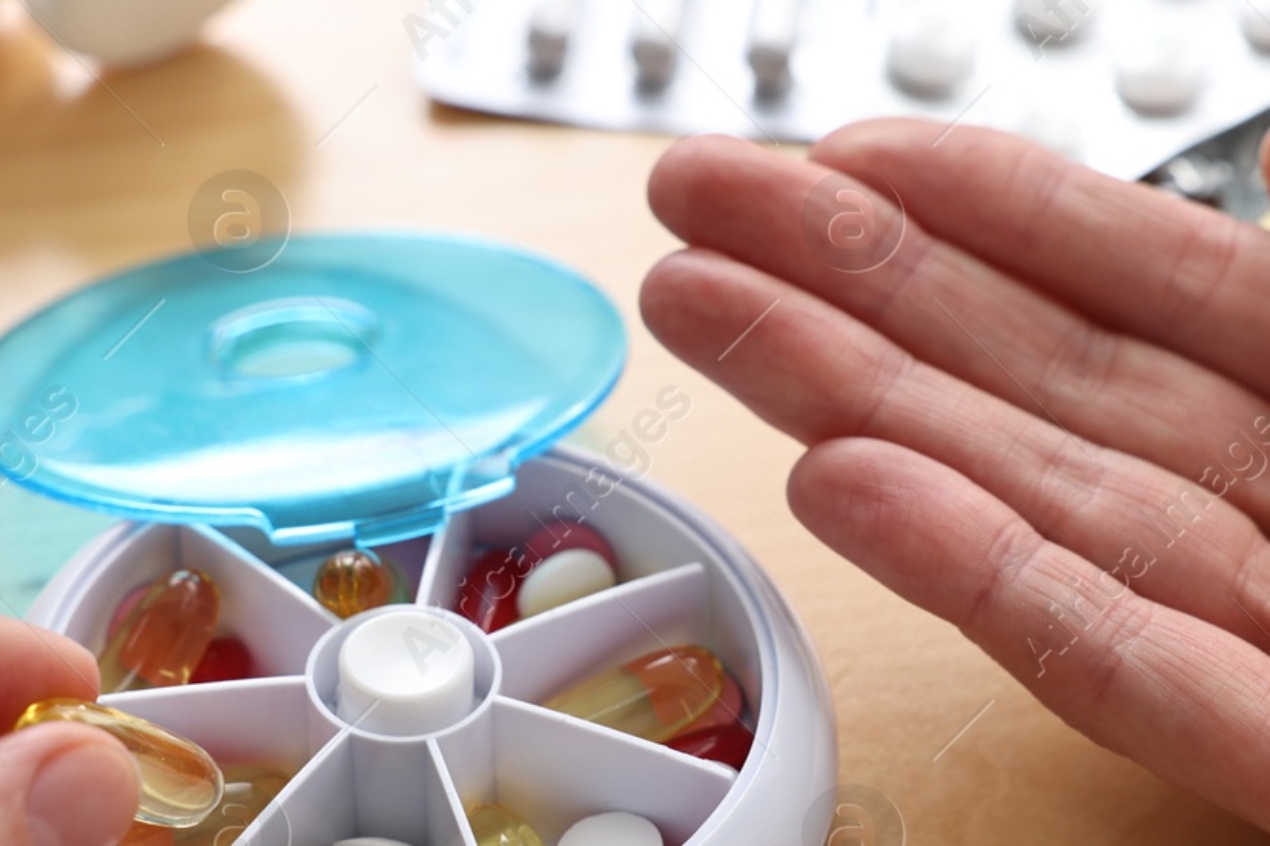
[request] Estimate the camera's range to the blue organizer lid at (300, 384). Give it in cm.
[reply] 36.7 cm
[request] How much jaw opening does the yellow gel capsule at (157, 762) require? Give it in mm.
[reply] 9 mm
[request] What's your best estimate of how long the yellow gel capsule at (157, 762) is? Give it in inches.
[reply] 0.8 in
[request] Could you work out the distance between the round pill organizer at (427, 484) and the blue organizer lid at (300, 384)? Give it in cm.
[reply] 2.5 cm
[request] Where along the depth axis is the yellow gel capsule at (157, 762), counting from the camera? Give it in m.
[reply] 0.315 m
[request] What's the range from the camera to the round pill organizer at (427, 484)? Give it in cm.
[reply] 35.2 cm
